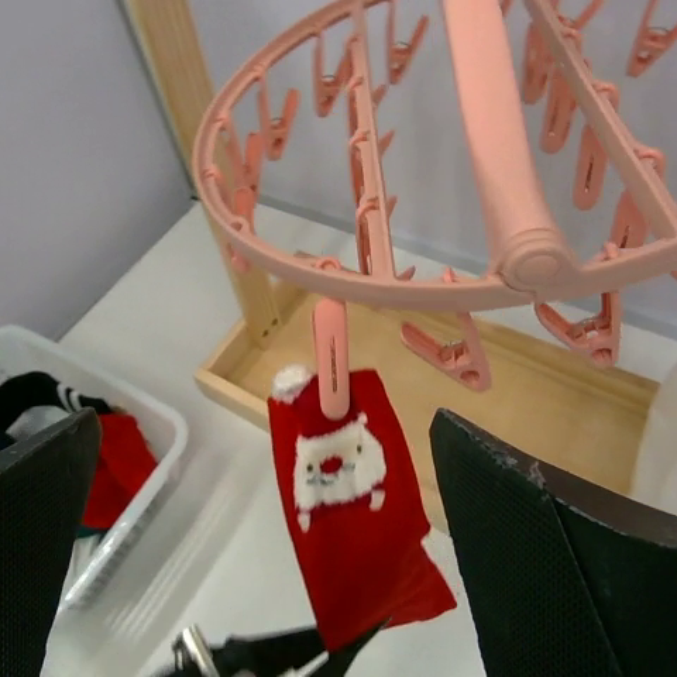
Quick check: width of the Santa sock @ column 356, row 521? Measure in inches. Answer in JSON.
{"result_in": 3}
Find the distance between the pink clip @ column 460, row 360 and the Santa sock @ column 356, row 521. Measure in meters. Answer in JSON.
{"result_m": 0.10}
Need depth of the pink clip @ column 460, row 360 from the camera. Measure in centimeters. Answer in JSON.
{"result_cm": 27}
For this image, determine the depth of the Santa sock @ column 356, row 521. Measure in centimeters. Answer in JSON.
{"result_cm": 28}
